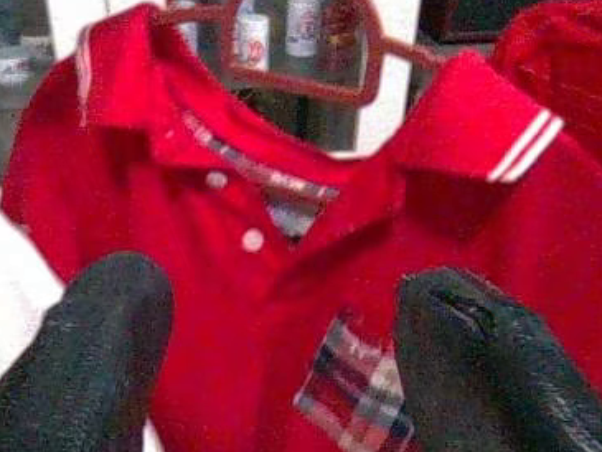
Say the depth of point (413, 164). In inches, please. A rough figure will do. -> 11 inches
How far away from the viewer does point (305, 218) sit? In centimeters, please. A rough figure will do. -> 36 centimeters
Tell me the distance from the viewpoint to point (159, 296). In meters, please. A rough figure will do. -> 0.10 meters
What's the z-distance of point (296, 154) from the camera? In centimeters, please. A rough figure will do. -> 37 centimeters
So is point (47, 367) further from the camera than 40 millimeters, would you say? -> yes
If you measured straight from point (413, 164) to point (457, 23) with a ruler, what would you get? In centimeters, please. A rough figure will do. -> 70 centimeters
